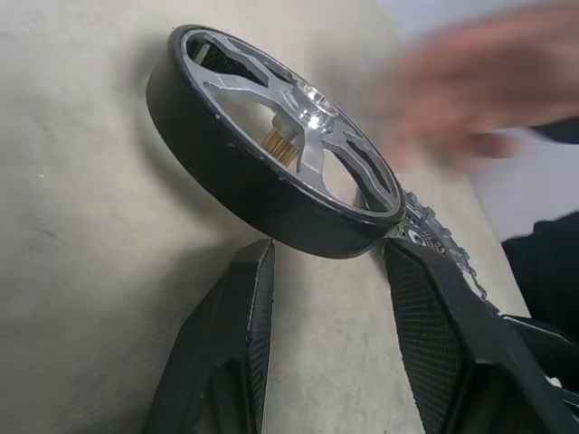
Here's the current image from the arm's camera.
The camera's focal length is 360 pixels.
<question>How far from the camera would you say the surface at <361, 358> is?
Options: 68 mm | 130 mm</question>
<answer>130 mm</answer>
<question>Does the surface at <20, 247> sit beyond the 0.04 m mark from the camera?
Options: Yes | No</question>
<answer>Yes</answer>
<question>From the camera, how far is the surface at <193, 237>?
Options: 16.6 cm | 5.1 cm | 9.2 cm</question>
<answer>9.2 cm</answer>
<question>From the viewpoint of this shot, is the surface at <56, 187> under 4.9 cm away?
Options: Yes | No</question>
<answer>No</answer>
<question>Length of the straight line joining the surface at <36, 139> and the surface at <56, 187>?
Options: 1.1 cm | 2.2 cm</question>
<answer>1.1 cm</answer>
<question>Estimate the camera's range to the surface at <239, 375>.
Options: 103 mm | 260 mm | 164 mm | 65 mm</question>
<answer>65 mm</answer>
